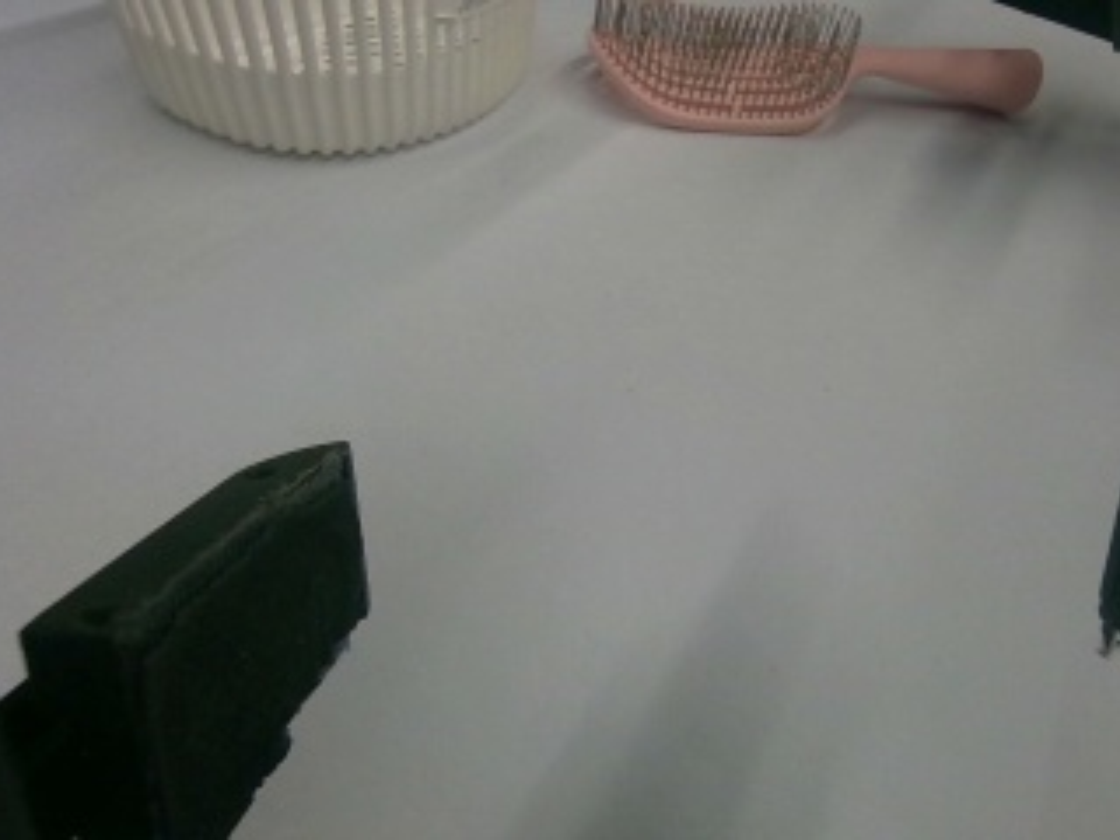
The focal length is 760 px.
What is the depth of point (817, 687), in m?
0.171
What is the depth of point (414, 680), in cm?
15.7
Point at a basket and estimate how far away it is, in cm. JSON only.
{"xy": [313, 78], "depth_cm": 24.4}
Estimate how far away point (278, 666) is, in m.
0.074
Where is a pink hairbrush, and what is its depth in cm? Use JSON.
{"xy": [740, 71], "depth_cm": 34.0}
